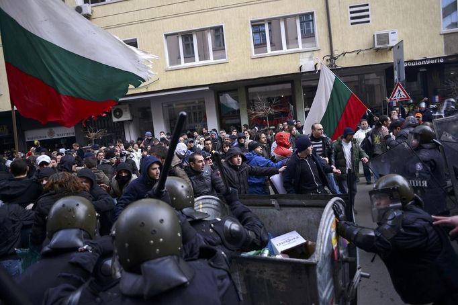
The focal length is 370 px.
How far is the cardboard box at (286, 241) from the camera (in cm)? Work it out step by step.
Edge pixels: (273, 246), (301, 235)
Physical size ≈ 27.3 cm
Size in pixels = √((301 − 273)² + (246 − 235)²) = 30 px
Depth = focal length × physical size ÷ size in pixels = 370 × 27.3 ÷ 30 = 336.7 cm
